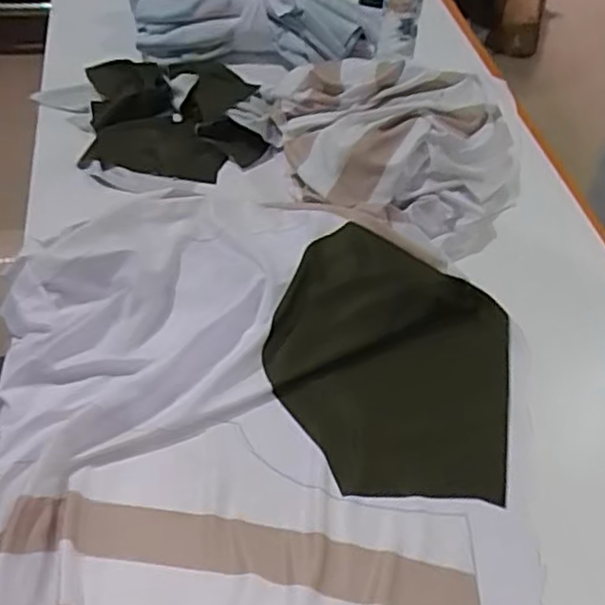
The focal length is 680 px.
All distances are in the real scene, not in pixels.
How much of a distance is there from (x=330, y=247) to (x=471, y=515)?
35.2cm

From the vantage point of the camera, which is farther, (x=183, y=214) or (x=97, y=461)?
(x=183, y=214)

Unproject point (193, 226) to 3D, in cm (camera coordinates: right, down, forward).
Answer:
(-14.1, -9.8, 88.7)

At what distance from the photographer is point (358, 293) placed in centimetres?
78.7

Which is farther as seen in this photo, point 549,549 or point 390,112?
point 390,112

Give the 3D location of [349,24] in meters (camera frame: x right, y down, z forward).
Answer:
(0.082, -0.475, 1.161)

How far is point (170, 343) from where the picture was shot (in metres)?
0.763

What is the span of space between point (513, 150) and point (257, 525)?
27.28 inches

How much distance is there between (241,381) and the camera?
74.9cm

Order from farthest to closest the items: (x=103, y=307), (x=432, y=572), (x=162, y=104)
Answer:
(x=162, y=104) → (x=103, y=307) → (x=432, y=572)

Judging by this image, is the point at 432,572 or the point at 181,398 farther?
the point at 181,398

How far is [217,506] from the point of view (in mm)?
660

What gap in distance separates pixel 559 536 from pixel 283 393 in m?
0.319

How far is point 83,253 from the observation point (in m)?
0.838

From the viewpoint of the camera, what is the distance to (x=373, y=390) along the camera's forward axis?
0.738 m

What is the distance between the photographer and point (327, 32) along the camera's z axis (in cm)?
113.8

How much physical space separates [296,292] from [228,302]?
8.1cm

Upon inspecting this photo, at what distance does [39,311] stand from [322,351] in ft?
1.095

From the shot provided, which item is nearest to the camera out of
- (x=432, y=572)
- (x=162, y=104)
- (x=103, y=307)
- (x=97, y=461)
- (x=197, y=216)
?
(x=432, y=572)

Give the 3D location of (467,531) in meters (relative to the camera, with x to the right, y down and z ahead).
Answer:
(0.161, 0.222, 0.647)

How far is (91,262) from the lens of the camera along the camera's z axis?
83.1 centimetres

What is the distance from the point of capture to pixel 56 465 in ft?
2.234

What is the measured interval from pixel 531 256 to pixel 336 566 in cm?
48.8
